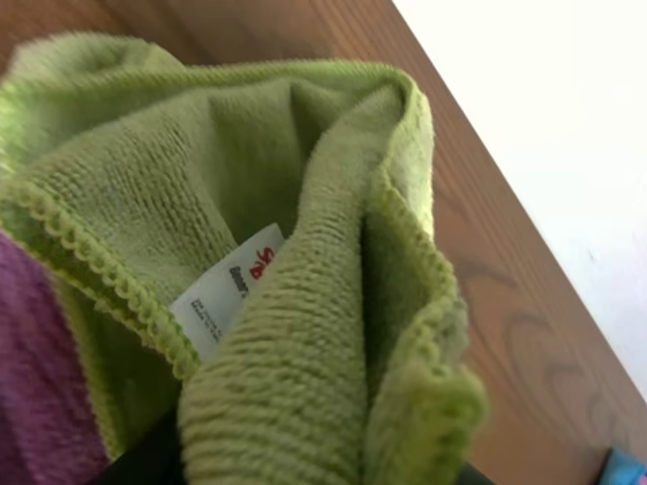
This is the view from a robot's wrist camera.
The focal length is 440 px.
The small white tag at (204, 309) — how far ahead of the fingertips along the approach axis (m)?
0.010 metres
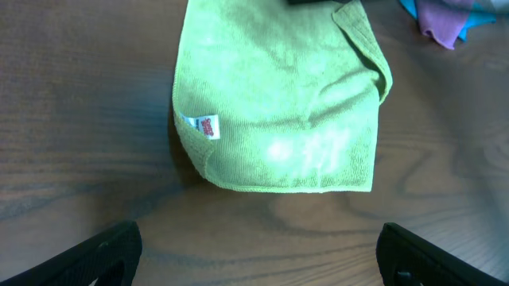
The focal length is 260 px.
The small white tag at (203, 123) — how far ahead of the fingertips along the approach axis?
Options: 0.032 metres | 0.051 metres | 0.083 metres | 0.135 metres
0.135 metres
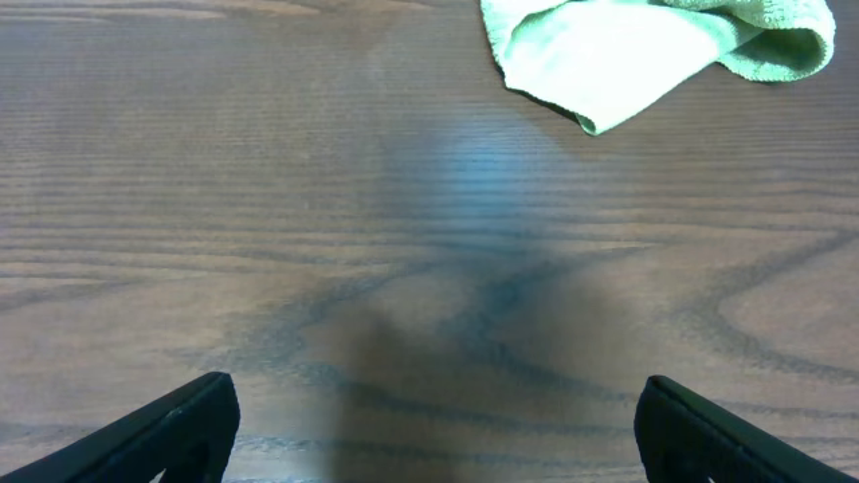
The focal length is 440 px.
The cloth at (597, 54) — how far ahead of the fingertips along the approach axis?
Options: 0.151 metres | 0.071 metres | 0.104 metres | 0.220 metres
0.220 metres
